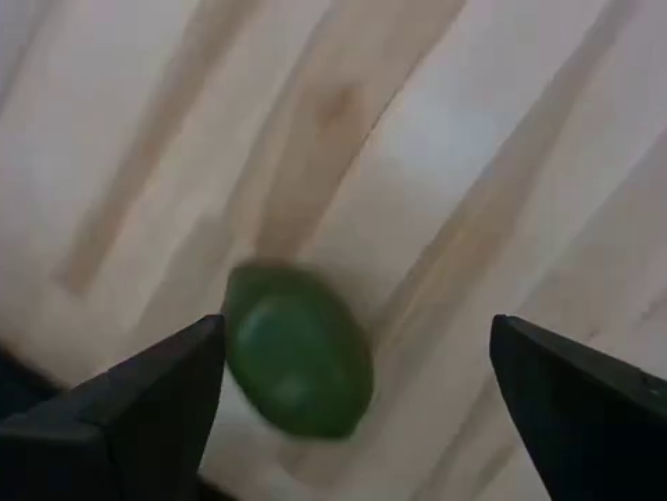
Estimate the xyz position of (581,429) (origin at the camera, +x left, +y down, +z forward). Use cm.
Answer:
(-4.1, 3.0, 7.5)

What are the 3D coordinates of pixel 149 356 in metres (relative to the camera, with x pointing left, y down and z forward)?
(0.033, 0.019, 0.080)

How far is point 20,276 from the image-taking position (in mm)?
203

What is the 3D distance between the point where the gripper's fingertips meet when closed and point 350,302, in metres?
0.087

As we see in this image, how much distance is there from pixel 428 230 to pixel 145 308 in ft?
0.431

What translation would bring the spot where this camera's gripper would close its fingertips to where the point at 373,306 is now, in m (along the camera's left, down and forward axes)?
(-0.010, 0.004, 0.087)

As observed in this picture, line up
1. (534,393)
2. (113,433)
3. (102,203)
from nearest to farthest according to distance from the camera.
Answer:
(113,433), (534,393), (102,203)

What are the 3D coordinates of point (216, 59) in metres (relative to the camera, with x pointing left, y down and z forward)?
(0.048, -0.077, 0.180)

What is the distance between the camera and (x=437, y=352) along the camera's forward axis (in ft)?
0.653

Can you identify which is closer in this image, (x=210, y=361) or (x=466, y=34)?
(x=210, y=361)

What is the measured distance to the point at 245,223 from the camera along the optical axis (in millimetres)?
193

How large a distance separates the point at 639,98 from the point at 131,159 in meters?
0.205

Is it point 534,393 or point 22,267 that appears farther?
point 22,267

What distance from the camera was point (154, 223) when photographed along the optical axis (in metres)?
0.195

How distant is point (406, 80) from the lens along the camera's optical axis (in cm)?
17.8

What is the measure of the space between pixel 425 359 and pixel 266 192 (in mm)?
101

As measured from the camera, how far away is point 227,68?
0.181m

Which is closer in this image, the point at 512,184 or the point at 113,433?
the point at 113,433

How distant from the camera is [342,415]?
16.0cm

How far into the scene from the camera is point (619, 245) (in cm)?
18.5

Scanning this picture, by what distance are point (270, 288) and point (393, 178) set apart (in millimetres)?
68

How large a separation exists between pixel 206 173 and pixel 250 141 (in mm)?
24

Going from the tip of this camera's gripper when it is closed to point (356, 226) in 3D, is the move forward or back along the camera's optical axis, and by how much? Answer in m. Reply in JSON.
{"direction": "forward", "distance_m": 0.081}

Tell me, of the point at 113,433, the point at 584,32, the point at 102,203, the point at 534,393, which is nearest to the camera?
the point at 113,433

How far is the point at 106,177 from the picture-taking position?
19.2 cm

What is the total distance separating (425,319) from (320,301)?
0.056 m

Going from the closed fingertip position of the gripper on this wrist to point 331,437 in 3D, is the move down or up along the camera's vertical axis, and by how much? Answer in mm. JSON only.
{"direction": "down", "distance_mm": 49}
